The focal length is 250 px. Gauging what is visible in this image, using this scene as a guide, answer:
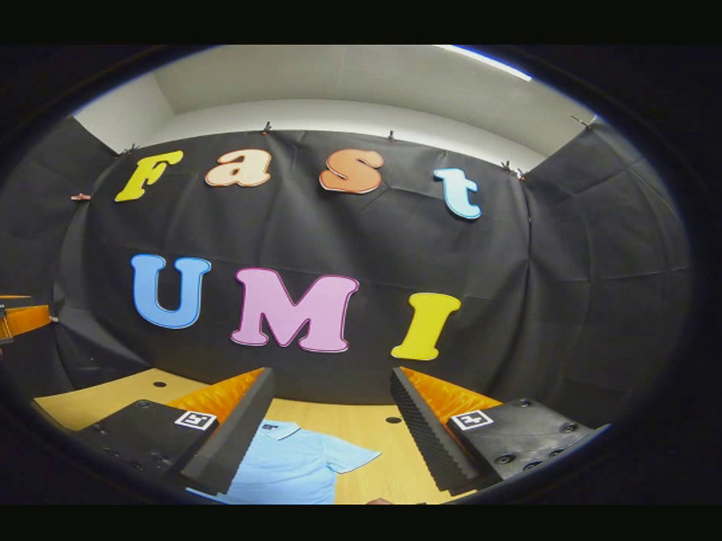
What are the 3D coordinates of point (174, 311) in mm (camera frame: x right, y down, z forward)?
(-544, 125, 566)

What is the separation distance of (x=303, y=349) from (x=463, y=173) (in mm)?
749

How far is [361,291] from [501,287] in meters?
0.424

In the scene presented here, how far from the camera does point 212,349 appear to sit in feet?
1.885

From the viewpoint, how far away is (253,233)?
58.3 centimetres

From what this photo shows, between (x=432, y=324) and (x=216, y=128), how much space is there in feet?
3.414

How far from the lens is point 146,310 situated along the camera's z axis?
555 mm

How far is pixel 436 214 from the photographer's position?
64.7cm

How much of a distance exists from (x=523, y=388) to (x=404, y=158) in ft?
2.964

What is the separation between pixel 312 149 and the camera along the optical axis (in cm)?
62.4

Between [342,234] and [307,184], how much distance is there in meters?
0.181

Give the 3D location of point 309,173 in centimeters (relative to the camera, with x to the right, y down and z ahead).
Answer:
(-12.9, -30.4, 61.9)

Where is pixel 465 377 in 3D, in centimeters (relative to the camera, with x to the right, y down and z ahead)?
(33.0, 35.2, 64.0)

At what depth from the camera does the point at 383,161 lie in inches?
25.47

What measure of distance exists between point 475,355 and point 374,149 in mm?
741

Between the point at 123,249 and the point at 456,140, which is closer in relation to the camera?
the point at 123,249

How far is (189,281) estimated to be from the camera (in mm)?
569

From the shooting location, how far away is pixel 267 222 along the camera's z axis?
59.0 centimetres

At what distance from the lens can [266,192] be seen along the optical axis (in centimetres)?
59.5
